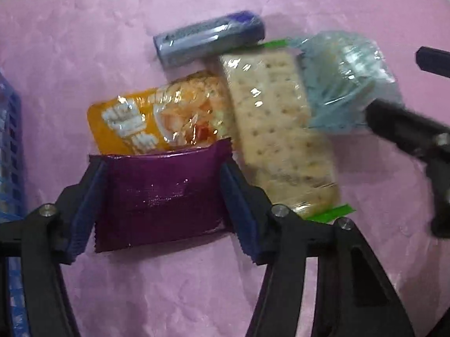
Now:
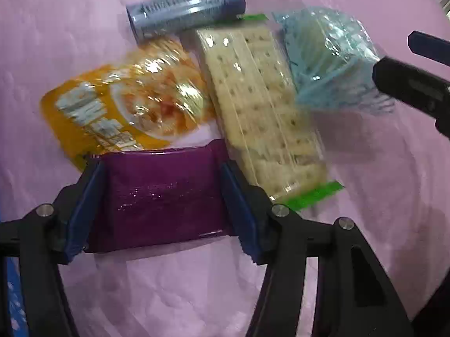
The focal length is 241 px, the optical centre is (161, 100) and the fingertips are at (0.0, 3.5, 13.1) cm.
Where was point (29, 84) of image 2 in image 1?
[60, 110]
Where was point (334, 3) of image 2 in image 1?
[352, 23]
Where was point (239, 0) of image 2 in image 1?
[258, 25]
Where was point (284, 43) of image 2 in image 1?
[302, 68]
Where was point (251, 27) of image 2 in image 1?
[271, 53]
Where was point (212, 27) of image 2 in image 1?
[234, 54]
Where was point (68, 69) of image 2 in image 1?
[99, 96]
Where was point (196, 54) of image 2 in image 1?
[220, 79]
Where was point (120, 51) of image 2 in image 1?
[148, 79]
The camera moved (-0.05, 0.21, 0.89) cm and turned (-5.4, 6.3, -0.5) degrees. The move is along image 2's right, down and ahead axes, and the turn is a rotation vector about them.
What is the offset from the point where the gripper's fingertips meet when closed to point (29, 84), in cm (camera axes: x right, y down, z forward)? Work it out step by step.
Same point in image 1: (60, 110)
Lens distortion: too large to triangulate
Depth ≈ 13.9 cm
Right of the camera ≈ -8.6 cm
Down from the camera ≈ -1.0 cm
From the fingertips = (right, down, depth) − fingertips = (-8.6, -1.0, 13.9) − (0.0, 3.5, 13.1) = (-8.6, -4.5, 0.8) cm
Between the fingers? no
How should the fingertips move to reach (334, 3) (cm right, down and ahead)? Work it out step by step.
Same point in image 1: (352, 23)
Lens distortion: too large to triangulate
Depth ≈ 16.5 cm
Right of the camera ≈ 16.0 cm
Down from the camera ≈ -9.0 cm
From the fingertips = (right, down, depth) − fingertips = (16.0, -9.0, 16.5) − (0.0, 3.5, 13.1) = (16.0, -12.5, 3.4) cm
Between the fingers? no
